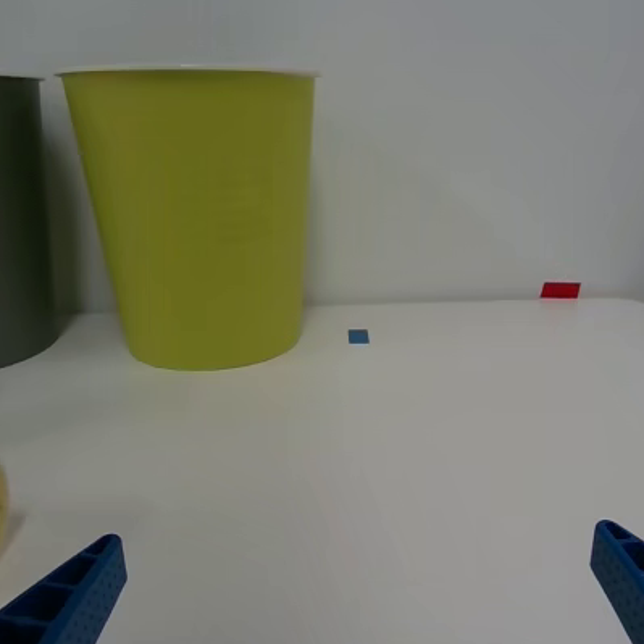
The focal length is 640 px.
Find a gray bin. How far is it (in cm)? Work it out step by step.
Pixel: (13, 284)
Edge pixels: (15, 78), (15, 360)
Span in pixels = 360 - 78 = 282 px
Physical span ≈ 22.7 cm
Depth = focal length × physical span / span in pixels = 640 × 22.7 / 282 = 51.5 cm
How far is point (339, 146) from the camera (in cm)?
64.0
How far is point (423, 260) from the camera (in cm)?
69.7
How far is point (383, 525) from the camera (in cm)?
33.6
